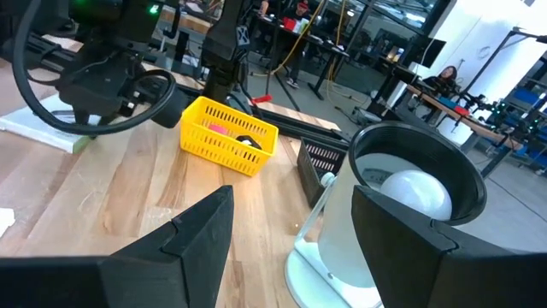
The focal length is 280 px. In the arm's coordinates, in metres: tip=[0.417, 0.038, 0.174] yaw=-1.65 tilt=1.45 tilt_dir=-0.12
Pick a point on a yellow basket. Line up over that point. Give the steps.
Yellow basket: at (217, 146)
Where the gripper would land: below the image
Offset right in the image ~ -0.048 m
Offset up in the image ~ 0.288 m
Image right, in the arm's axes = (cos(yaw), sin(yaw)) = (cos(-1.65), sin(-1.65)) = (-0.079, -0.997)
Image up, in the arm's axes = (-sin(yaw), cos(yaw)) = (0.997, -0.079)
Move = offset right * image right + offset up * image up = -0.048 * (-0.079, -0.997) + 0.288 * (0.997, -0.079) = (0.291, 0.025) m
New position = tip + move = (0.417, 0.038) + (0.291, 0.025) = (0.708, 0.063) m
Distance to move = sqrt(0.291**2 + 0.025**2) = 0.292 m
Lined up before the move (within 0.02 m)? 0.292 >= 0.02, so no
